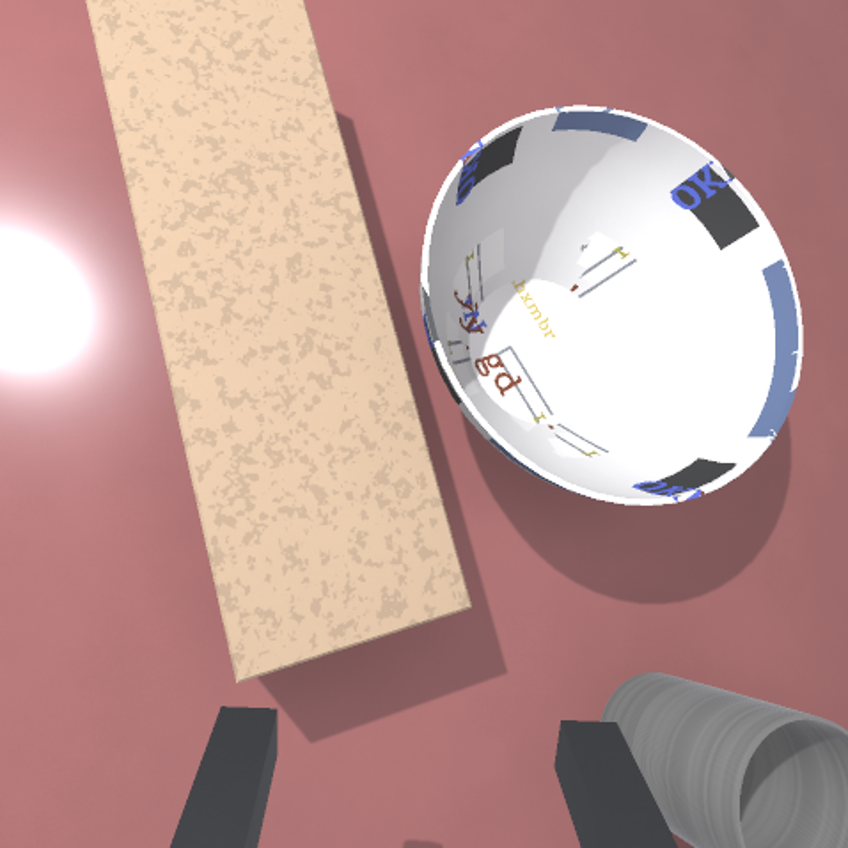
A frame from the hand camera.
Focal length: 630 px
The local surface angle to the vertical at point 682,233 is 28°.
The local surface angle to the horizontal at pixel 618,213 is 58°.
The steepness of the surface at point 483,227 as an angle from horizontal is 56°.
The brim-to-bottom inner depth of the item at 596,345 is 5.8 cm.
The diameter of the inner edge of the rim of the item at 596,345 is 12.9 cm.
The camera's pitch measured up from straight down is 20°.
